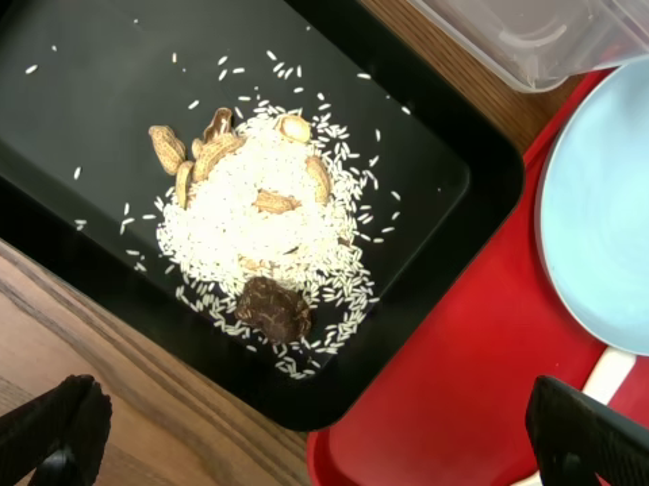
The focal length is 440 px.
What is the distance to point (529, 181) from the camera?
0.259 metres

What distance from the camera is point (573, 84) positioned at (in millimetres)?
257

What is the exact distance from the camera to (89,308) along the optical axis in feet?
0.809

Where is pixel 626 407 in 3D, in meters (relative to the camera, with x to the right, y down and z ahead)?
(0.204, 0.111, 0.296)

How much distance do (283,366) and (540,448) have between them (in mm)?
188

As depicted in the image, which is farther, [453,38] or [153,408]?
[153,408]

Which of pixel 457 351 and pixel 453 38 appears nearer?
pixel 453 38

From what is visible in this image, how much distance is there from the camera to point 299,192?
9.41 inches

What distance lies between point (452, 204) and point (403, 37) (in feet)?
0.320

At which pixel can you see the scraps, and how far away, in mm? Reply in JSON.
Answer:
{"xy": [264, 222], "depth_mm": 238}

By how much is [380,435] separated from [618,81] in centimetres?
25.4

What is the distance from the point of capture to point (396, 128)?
0.807ft

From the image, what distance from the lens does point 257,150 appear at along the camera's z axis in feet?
0.767

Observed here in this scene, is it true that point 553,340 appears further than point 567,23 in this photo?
Yes

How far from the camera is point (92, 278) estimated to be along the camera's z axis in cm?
21.8

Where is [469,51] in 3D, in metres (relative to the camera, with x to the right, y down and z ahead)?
(0.079, -0.105, 0.240)

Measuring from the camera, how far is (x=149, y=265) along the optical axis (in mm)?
243

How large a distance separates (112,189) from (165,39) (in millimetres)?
83

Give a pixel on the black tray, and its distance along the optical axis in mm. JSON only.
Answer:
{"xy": [7, 81], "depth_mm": 220}
